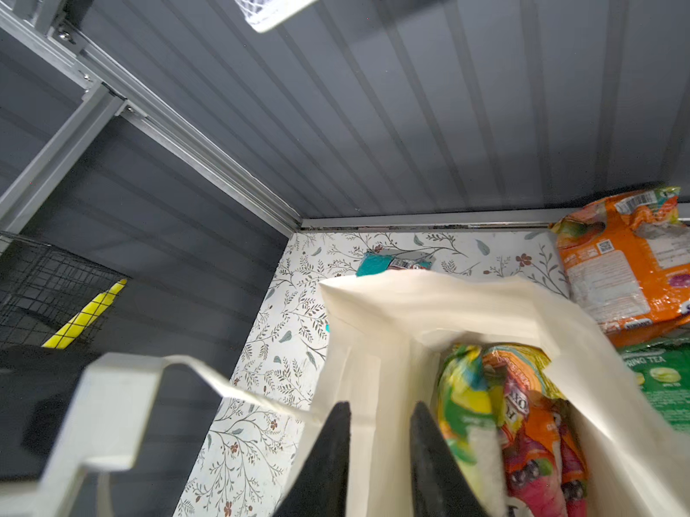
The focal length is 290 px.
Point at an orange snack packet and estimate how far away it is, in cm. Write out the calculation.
Position in the image: (649, 281)
Edges: (629, 192), (673, 328)
Apparent size = √((673 - 629)² + (328 - 192)²) = 143 px
True size ≈ 13.9 cm
Depth = focal length × true size / apparent size = 290 × 13.9 / 143 = 28.2 cm
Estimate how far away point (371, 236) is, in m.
0.546
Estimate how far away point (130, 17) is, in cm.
34.7
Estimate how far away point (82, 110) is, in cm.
40.5
